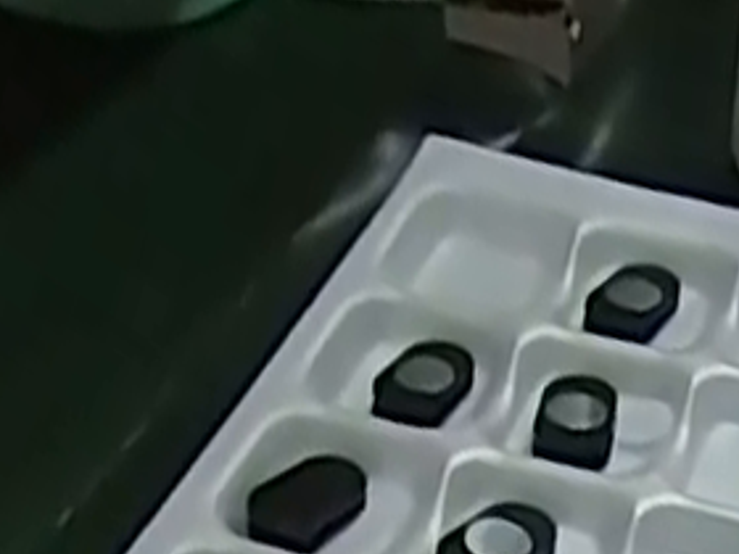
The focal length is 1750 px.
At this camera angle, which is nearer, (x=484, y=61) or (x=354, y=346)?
(x=354, y=346)

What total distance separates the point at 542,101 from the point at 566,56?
0.049ft

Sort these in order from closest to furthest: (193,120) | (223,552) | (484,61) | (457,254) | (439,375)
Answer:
(223,552)
(439,375)
(457,254)
(484,61)
(193,120)

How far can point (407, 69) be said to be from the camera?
1.696 ft

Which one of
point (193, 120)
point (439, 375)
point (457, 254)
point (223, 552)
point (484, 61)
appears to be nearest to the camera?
point (223, 552)

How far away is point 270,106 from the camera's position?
54.4cm

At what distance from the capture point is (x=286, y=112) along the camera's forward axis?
539 mm

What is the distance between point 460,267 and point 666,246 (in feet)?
0.173

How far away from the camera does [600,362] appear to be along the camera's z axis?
405 millimetres

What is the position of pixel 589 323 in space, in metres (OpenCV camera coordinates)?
(0.054, 0.011, 0.424)

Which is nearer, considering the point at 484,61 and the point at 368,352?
the point at 368,352

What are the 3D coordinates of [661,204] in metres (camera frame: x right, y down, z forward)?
(0.073, -0.018, 0.437)

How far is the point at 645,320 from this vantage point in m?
0.418

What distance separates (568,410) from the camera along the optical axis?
1.299ft

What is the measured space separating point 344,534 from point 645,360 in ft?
0.267

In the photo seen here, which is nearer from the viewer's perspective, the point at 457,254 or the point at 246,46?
the point at 457,254

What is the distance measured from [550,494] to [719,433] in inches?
1.84

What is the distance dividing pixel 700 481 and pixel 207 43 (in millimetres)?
247

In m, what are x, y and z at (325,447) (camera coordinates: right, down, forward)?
(-0.010, 0.038, 0.392)

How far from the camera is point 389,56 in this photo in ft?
1.705

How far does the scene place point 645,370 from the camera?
40.3 centimetres

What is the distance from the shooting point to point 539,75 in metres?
0.507

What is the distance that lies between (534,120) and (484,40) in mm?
29
